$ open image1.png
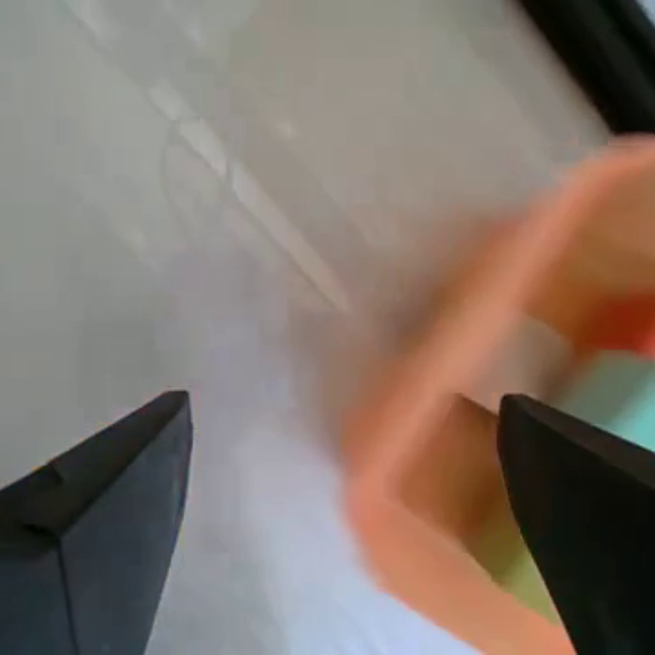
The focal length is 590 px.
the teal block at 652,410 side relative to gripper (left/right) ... right
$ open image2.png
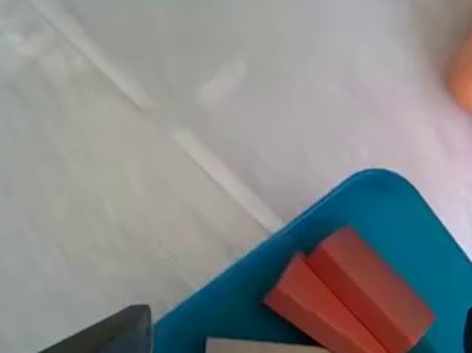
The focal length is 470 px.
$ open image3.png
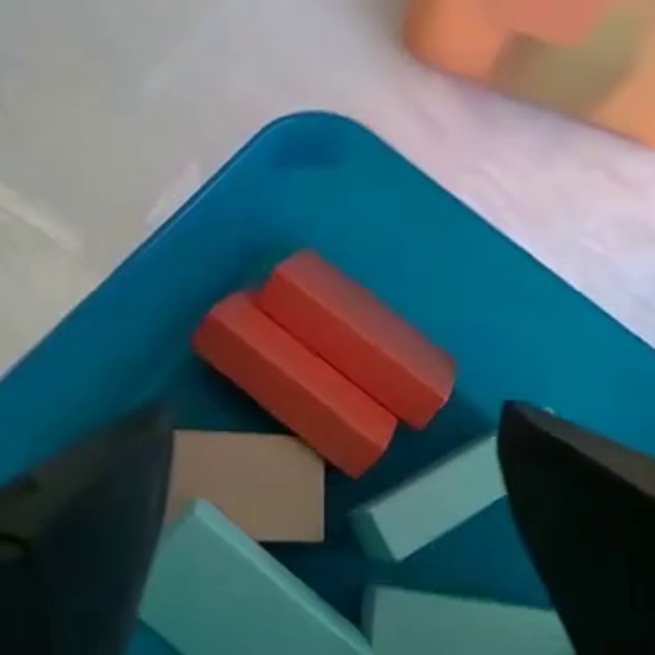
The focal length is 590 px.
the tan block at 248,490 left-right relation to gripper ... left
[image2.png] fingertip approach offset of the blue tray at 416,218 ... 3.4 in
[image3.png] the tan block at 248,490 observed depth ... 6.3 in
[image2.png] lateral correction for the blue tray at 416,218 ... right
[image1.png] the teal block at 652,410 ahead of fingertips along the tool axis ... 2.5 in
